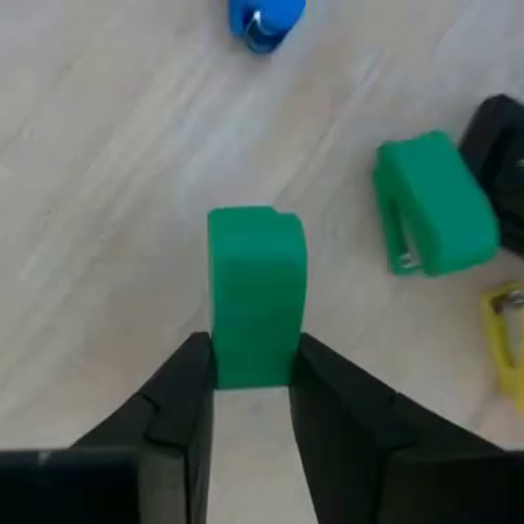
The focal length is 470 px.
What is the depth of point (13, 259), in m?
0.123
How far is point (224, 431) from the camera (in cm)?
13.6
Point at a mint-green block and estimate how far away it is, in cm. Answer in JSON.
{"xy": [256, 252], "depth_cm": 8.8}
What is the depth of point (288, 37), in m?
0.131
